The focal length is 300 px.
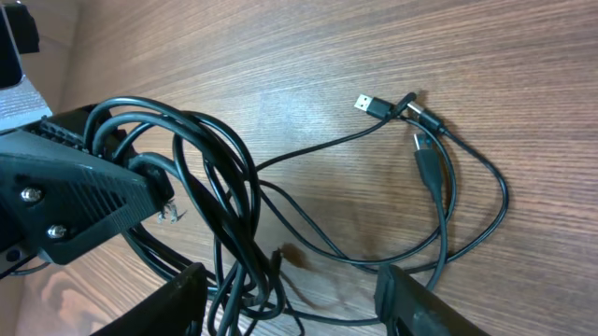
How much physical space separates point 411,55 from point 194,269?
22.6cm

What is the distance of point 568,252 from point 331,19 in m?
0.253

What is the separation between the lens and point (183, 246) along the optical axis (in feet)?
1.190

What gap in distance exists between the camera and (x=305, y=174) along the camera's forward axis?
27.9 cm

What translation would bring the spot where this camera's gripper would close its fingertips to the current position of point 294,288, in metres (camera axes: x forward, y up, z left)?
(0.173, -0.073, 0.001)

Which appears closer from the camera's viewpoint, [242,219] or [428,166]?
[242,219]

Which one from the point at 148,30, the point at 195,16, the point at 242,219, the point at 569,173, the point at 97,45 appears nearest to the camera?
the point at 242,219

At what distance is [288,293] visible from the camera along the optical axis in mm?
271

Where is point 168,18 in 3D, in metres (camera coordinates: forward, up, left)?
(0.461, 0.228, 0.195)

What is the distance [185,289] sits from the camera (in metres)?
0.076

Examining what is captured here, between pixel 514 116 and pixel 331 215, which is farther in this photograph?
pixel 331 215

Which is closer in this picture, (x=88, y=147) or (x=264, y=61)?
(x=88, y=147)

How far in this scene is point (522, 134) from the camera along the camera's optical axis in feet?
0.623

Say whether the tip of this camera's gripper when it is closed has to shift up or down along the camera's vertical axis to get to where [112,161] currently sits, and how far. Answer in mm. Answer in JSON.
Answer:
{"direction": "up", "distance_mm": 37}

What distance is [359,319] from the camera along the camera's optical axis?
0.232 meters

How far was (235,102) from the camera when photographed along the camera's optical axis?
0.346 meters

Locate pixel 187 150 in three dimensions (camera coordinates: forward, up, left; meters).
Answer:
(0.386, 0.021, 0.139)

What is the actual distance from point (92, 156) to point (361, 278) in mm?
198

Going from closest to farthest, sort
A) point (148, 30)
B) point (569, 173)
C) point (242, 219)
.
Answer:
point (242, 219)
point (569, 173)
point (148, 30)

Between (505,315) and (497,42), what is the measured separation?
177 mm

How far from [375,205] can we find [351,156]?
0.149ft

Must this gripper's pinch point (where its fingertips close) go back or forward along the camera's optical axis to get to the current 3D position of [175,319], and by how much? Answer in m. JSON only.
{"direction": "back", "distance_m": 0.024}

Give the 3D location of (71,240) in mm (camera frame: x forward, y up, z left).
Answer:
(140, -34, 105)

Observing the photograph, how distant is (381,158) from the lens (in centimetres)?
24.0

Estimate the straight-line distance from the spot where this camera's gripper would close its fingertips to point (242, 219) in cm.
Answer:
3.6

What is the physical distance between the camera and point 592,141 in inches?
6.73

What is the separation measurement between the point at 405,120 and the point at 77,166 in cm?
20.7
